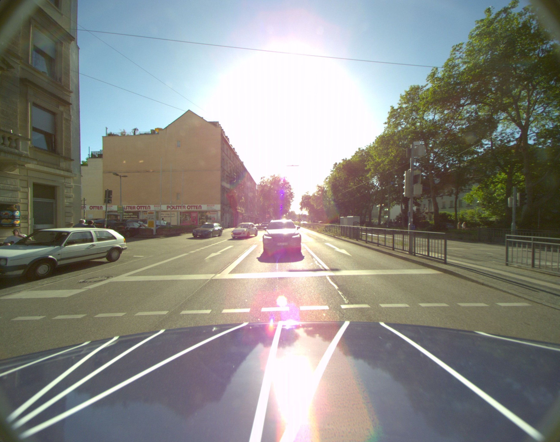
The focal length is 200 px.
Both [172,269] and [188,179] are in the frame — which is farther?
[188,179]

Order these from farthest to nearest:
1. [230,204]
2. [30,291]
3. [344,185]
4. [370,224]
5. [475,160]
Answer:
[344,185] → [370,224] → [230,204] → [475,160] → [30,291]

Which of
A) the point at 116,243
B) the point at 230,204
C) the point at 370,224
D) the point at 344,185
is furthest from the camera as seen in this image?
the point at 344,185

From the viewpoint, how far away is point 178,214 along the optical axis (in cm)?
3773

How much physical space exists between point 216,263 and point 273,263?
2470mm

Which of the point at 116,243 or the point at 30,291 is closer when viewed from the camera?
the point at 30,291

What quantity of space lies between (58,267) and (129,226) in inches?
544

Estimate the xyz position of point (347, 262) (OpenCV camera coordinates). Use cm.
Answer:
(257, 153, 764)

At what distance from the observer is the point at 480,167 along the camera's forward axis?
2919cm

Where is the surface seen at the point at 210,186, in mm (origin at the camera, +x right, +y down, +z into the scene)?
(-13223, -6872, 36919)

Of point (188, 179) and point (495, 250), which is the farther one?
point (188, 179)

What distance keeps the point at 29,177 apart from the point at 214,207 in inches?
1110

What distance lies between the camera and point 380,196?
2070 inches

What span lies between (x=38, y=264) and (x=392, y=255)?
39.0 ft

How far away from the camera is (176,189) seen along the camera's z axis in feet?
123

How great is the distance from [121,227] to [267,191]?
5561 centimetres

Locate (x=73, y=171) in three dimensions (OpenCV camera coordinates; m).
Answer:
(-11.26, -2.81, 10.70)

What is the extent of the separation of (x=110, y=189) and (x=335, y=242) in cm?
4616

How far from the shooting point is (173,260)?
9298 mm

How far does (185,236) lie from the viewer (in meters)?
21.2

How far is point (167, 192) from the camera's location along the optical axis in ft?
126

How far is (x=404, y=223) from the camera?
34.9m

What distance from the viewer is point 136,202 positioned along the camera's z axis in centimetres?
3864
